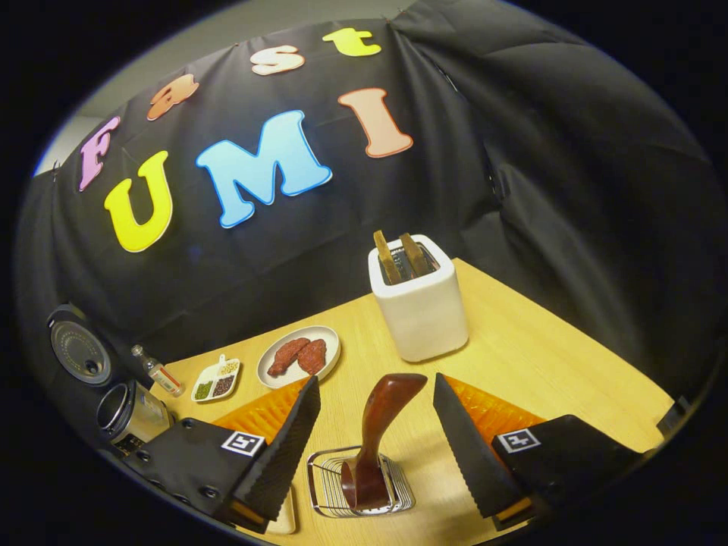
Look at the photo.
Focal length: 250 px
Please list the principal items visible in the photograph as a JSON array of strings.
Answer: ["white toaster", "bread slices", "plate of meat", "divided dish", "small bottle", "wire holder", "brown wooden utensil", "metallic bin with open lid", "colourful letters", "black curtain", "gripper fingers"]
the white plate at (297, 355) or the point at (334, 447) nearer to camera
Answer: The closer one is the point at (334, 447).
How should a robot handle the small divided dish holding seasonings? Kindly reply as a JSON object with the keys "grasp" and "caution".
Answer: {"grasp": "Hold the dish gently by its edge or handle.", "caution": "Keep it level and move slowly so that the contents do not spill."}
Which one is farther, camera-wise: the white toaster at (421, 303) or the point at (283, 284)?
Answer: The point at (283, 284), I'd say.
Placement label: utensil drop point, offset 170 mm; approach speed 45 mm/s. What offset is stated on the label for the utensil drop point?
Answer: 170 mm
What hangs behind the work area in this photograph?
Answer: A black fabric curtain decorated with colourful letters hangs behind the work area.
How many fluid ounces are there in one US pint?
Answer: 16 US fluid ounces
